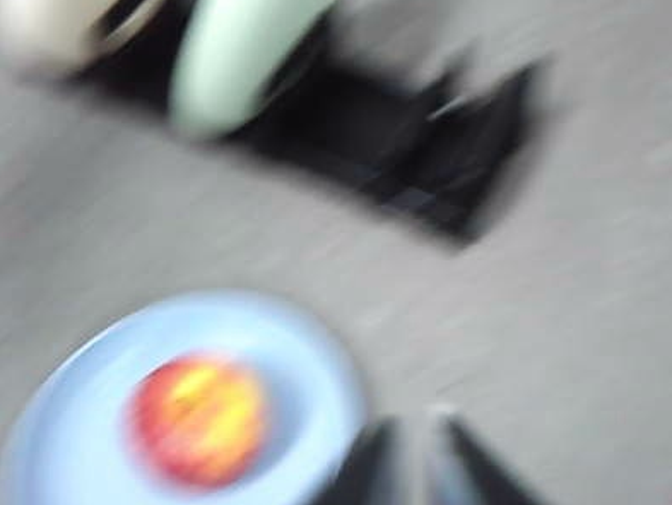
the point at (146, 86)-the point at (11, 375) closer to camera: The point at (11, 375)
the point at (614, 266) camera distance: 0.530 m
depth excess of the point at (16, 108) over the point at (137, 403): 0.226 m
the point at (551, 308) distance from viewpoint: 0.517 m
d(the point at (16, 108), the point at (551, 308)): 0.455 m
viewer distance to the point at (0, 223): 0.600 m
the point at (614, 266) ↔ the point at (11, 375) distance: 0.415 m
